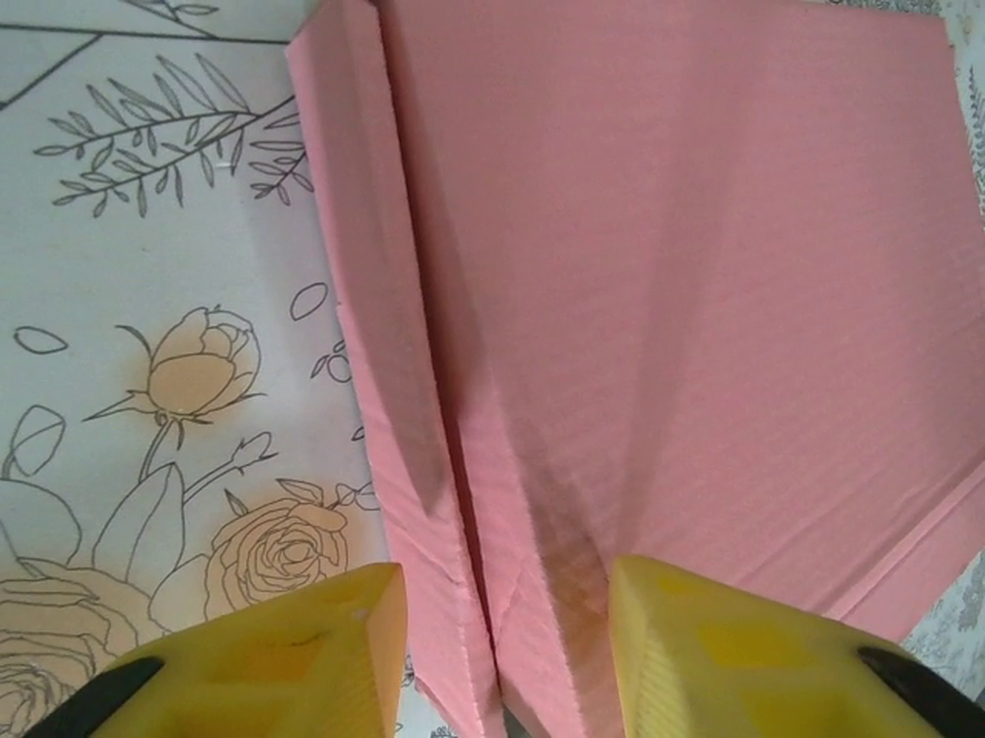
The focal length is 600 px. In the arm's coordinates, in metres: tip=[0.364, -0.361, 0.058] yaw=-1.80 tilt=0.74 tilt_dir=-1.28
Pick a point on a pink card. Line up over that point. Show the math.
Pink card: at (671, 326)
Spot straight below the gripper: (509, 589)
Offset right in the picture ≈ 0.034 m
Offset up in the picture ≈ 0.041 m
Picture right, in the arm's axes = (cos(yaw), sin(yaw)) = (cos(-1.80), sin(-1.80)) = (-0.227, -0.974)
Picture up, in the arm's axes = (-sin(yaw), cos(yaw)) = (0.974, -0.227)
Move = offset right × picture right + offset up × picture up = 0.034 × (-0.227, -0.974) + 0.041 × (0.974, -0.227) = (0.032, -0.042) m
Goal = tip + move = (0.364, -0.361) + (0.032, -0.042) = (0.396, -0.403) m
Length of the move = √(0.032² + (-0.042)²) = 0.053 m
Lined up before moving (within 0.02 m)? 0.053 ≥ 0.02, so no
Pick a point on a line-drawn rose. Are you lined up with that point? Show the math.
Line-drawn rose: at (285, 545)
Spot straight below the gripper: (509, 589)
Offset right in the picture ≈ -0.022 m
Offset up in the picture ≈ 0.001 m
Picture right, in the arm's axes = (cos(yaw), sin(yaw)) = (cos(-1.80), sin(-1.80)) = (-0.227, -0.974)
Picture up, in the arm's axes = (-sin(yaw), cos(yaw)) = (0.974, -0.227)
Move = offset right × picture right + offset up × picture up = -0.022 × (-0.227, -0.974) + 0.001 × (0.974, -0.227) = (0.006, 0.021) m
Goal = tip + move = (0.364, -0.361) + (0.006, 0.021) = (0.370, -0.340) m
Length of the move = √(0.006² + 0.021²) = 0.022 m
Lined up (within 0.02 m)? 0.022 ≥ 0.02, so no
